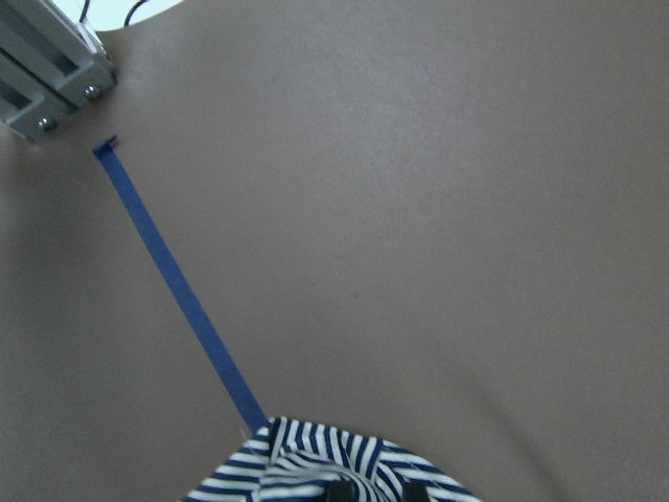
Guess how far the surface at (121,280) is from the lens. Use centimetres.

Close to 26.1 centimetres.

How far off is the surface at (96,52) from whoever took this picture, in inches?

It's about 10.5 inches away.

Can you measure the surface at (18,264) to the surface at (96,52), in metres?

0.127 metres

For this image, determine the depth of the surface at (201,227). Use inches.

The depth is 10.3 inches.

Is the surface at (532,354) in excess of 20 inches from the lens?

no

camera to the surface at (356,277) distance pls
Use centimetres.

24.2 centimetres or so.

